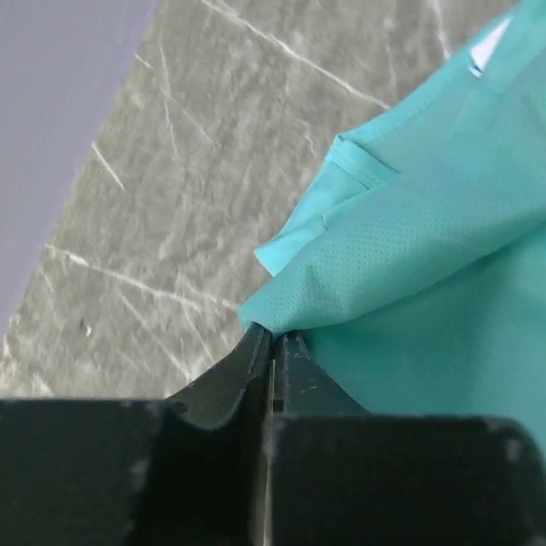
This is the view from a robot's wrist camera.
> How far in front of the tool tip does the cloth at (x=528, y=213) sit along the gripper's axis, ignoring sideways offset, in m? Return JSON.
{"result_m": 0.022}
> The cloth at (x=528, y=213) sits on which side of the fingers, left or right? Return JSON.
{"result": "right"}
